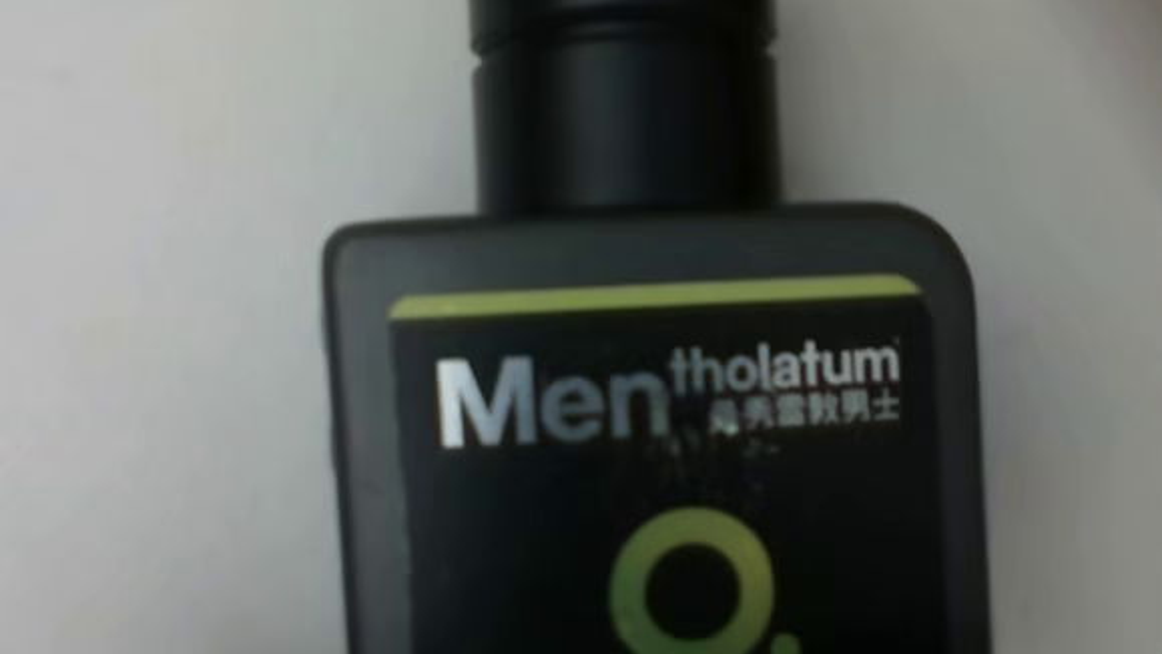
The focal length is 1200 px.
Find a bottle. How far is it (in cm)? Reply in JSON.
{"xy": [657, 448], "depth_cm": 11.0}
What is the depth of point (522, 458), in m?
0.11
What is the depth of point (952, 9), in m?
0.15
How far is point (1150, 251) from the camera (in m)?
0.15
